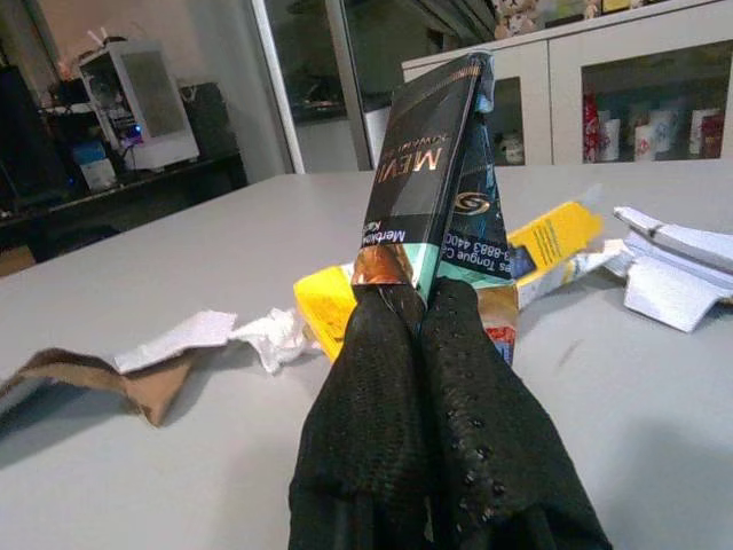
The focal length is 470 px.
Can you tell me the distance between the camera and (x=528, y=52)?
1019mm

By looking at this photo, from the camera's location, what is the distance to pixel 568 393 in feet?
0.793

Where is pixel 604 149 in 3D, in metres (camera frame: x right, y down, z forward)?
(0.541, -0.288, 1.078)

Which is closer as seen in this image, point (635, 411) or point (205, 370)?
point (635, 411)

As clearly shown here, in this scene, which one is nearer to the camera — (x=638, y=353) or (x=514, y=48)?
(x=638, y=353)

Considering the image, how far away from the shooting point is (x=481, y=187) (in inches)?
4.65

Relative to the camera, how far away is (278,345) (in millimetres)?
311

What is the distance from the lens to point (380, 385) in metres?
0.067

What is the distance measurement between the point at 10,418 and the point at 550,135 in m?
1.089

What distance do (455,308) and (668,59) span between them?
3.557ft

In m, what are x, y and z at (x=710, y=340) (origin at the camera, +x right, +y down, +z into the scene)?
(0.190, 0.038, 0.259)

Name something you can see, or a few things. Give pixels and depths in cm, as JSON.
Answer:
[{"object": "dark carton", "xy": [430, 172], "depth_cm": 10.1}]

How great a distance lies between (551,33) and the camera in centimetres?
97.6

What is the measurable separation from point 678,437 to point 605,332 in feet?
0.294

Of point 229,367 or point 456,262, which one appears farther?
point 229,367

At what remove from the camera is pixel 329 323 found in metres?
0.290

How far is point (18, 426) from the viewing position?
0.311 metres
